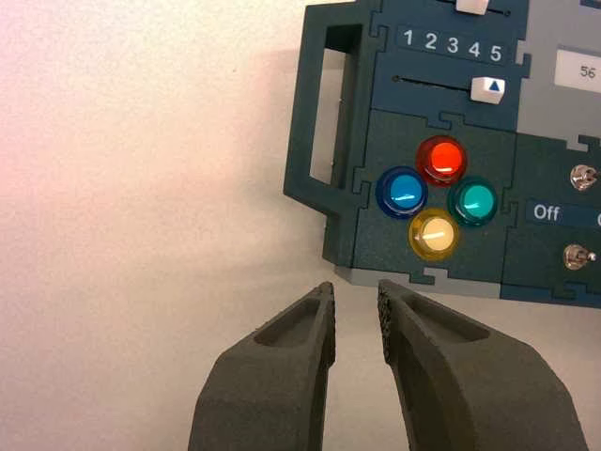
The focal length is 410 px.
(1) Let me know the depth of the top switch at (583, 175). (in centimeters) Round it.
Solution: 26 cm
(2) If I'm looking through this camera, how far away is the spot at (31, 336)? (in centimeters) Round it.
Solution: 32 cm
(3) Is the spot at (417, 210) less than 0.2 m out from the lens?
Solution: No
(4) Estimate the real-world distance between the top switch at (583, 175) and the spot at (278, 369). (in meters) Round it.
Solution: 0.28 m
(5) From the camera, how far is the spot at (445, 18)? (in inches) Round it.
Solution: 10 in
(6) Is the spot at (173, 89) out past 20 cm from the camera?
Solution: Yes
